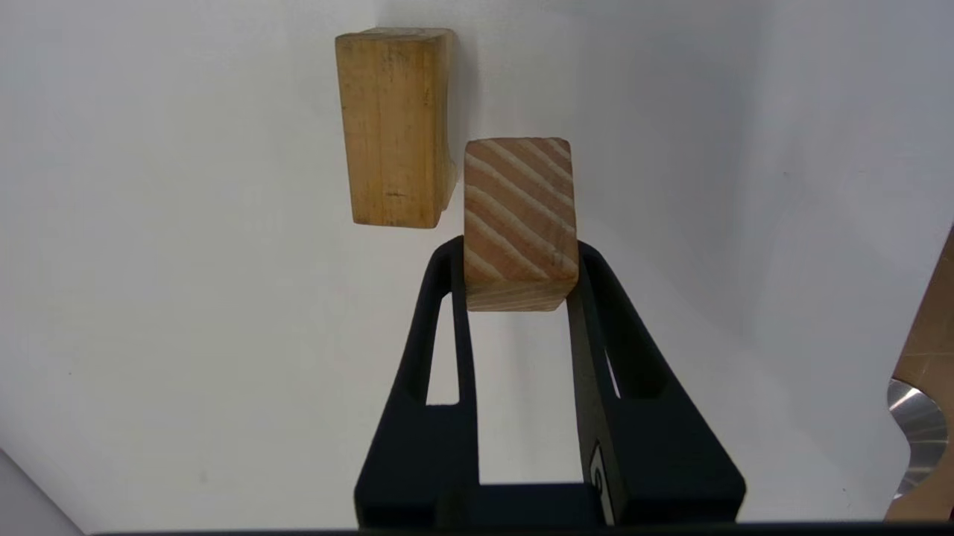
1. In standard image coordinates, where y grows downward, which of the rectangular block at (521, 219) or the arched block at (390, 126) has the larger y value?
the rectangular block
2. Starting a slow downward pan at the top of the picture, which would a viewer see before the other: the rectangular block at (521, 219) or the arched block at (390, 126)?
the arched block
